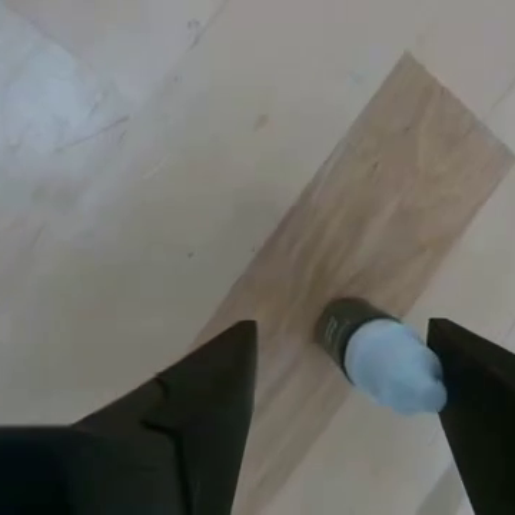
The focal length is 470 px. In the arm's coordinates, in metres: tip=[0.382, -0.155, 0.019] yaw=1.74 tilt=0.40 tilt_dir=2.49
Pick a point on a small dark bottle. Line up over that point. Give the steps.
Small dark bottle: pixel (379, 362)
Spot straight below the gripper: (346, 343)
Gap right in the picture ≈ 0.003 m
Gap up in the picture ≈ -0.001 m
Picture right, in the arm's axes = (cos(yaw), sin(yaw)) = (cos(1.74), sin(1.74)) = (-0.168, 0.986)
Picture up, in the arm's axes = (-sin(yaw), cos(yaw)) = (-0.986, -0.168)
Move = gap right × picture right + gap up × picture up = 0.003 × (-0.168, 0.986) + (-0.001) × (-0.986, -0.168) = (0.000, 0.003) m
Goal = tip + move = (0.382, -0.155) + (0.000, 0.003) = (0.382, -0.152) m
Distance to move = √(0.000² + 0.003²) = 0.003 m
Lined up already (within 0.02 m)? 0.003 < 0.02, so yes
